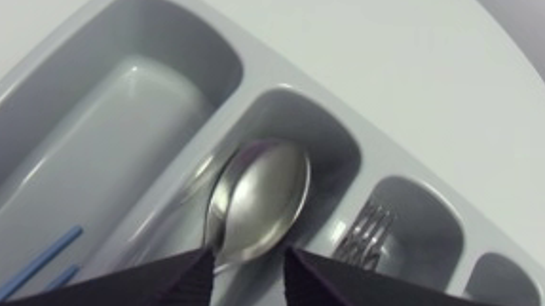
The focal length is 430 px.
Seen through the front of a slide of this image, which side holds the fork at (x=367, y=227), left or right?

Right

Would pushing the fork at (x=367, y=227) away from the spoon at (x=257, y=194) send it rightward in this image?

Yes

If a cloth were dragged sideways across the view toward the right, which would be the final one it met, the thin stick at (x=35, y=265) or the spoon at (x=257, y=194)?

The spoon

Which border of the image, right or left, is farther from the thin stick at (x=35, y=265)?

Right

Trimming the image upward from its lower edge, which of the spoon at (x=257, y=194) or the thin stick at (x=35, y=265) is the last to be trimmed off?

The spoon

